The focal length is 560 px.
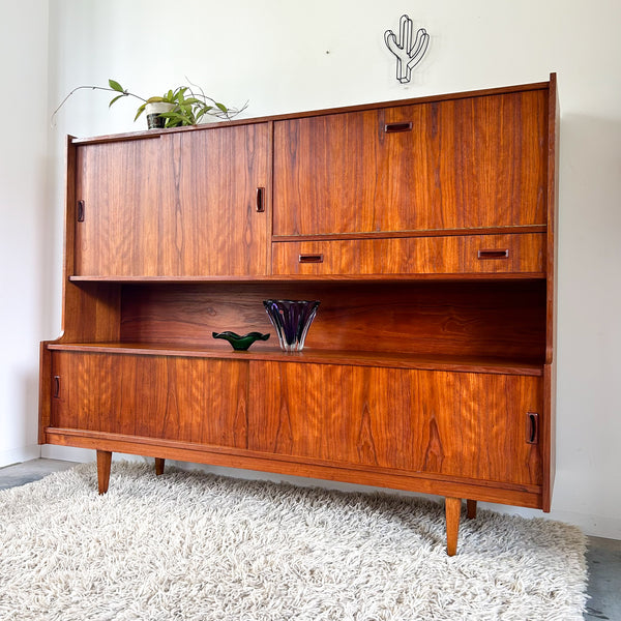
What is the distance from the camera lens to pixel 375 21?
6.99 ft

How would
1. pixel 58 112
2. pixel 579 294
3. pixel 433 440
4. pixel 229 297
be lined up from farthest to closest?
pixel 58 112
pixel 229 297
pixel 579 294
pixel 433 440

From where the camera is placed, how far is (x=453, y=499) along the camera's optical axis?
1577 millimetres

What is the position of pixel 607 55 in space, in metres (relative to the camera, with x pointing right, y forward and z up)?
(0.97, 1.84, 0.84)

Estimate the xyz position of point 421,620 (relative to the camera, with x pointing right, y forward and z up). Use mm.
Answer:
(245, 1236, -684)

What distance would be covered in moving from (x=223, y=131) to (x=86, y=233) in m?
0.68

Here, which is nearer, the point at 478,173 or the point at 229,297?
the point at 478,173

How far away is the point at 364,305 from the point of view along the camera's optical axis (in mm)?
2098

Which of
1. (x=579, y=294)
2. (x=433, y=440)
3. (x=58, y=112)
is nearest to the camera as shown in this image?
(x=433, y=440)

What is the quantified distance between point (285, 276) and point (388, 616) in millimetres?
1012

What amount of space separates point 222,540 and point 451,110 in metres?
1.43

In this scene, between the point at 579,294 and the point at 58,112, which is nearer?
the point at 579,294

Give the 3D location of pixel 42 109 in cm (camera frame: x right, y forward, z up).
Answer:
(-128, 269, 97)

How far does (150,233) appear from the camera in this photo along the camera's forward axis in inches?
80.0

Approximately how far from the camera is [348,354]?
1.88 metres

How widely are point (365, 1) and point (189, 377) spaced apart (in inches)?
61.3

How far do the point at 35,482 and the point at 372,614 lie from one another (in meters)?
1.54

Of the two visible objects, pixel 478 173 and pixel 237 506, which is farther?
pixel 237 506

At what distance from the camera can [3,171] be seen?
98.6 inches

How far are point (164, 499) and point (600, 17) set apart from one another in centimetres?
222

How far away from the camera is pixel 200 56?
7.91 feet

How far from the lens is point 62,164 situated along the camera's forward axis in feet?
8.82

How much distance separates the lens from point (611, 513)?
72.4 inches
